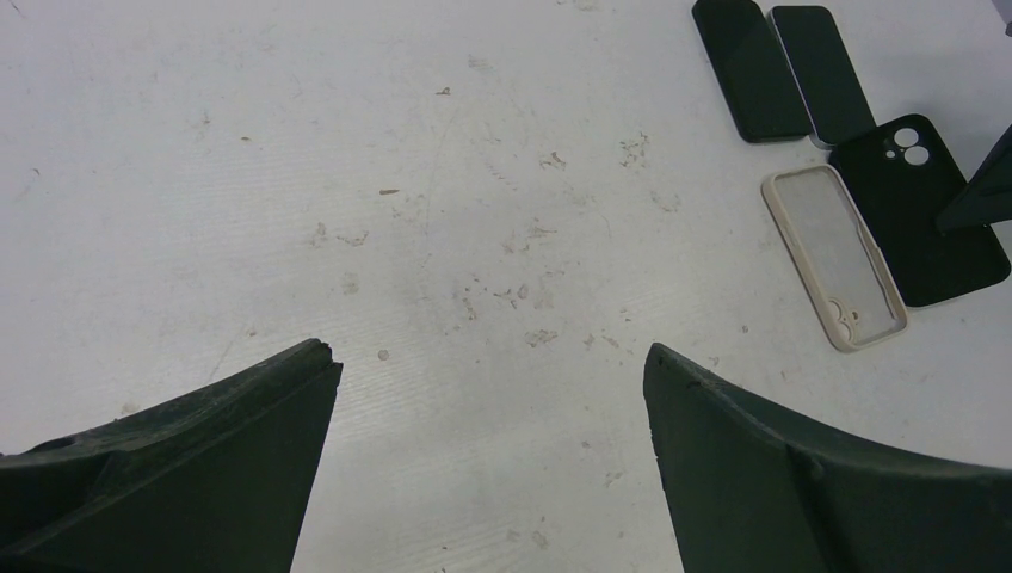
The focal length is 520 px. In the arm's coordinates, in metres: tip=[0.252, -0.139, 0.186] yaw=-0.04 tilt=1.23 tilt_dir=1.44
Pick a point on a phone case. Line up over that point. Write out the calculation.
Phone case: at (838, 257)
Spot straight below the gripper: (425, 412)
Gap right in the picture ≈ 0.326 m
Gap up in the picture ≈ 0.132 m
Picture right, in the arm's axes = (cos(yaw), sin(yaw)) = (cos(-0.04), sin(-0.04)) = (0.999, -0.040)
Picture up, in the arm's axes = (-sin(yaw), cos(yaw)) = (0.040, 0.999)
Move = gap right × picture right + gap up × picture up = 0.326 × (0.999, -0.040) + 0.132 × (0.040, 0.999) = (0.331, 0.119) m
New position = tip + move = (0.252, -0.139) + (0.331, 0.119) = (0.583, -0.020) m
Length of the move = √(0.331² + 0.119²) = 0.352 m
Lined up before the move (within 0.02 m)? 0.352 ≥ 0.02, so no
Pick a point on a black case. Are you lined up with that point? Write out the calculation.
Black case: at (943, 263)
Spot straight below the gripper: (425, 412)
Gap right in the picture ≈ 0.405 m
Gap up in the picture ≈ 0.127 m
Picture right, in the arm's axes = (cos(yaw), sin(yaw)) = (cos(-0.04), sin(-0.04)) = (0.999, -0.040)
Picture up, in the arm's axes = (-sin(yaw), cos(yaw)) = (0.040, 0.999)
Move = gap right × picture right + gap up × picture up = 0.405 × (0.999, -0.040) + 0.127 × (0.040, 0.999) = (0.410, 0.111) m
New position = tip + move = (0.252, -0.139) + (0.410, 0.111) = (0.662, -0.028) m
Length of the move = √(0.410² + 0.111²) = 0.425 m
Lined up (within 0.02 m)? 0.425 ≥ 0.02, so no
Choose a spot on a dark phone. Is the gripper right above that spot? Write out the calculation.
Dark phone: at (746, 59)
Spot straight below the gripper: (425, 412)
Gap right in the picture ≈ 0.259 m
Gap up in the picture ≈ 0.309 m
Picture right, in the arm's axes = (cos(yaw), sin(yaw)) = (cos(-0.04), sin(-0.04)) = (0.999, -0.040)
Picture up, in the arm's axes = (-sin(yaw), cos(yaw)) = (0.040, 0.999)
Move = gap right × picture right + gap up × picture up = 0.259 × (0.999, -0.040) + 0.309 × (0.040, 0.999) = (0.271, 0.298) m
New position = tip + move = (0.252, -0.139) + (0.271, 0.298) = (0.523, 0.159) m
Length of the move = √(0.271² + 0.298²) = 0.403 m
Lined up (within 0.02 m)? 0.403 ≥ 0.02, so no
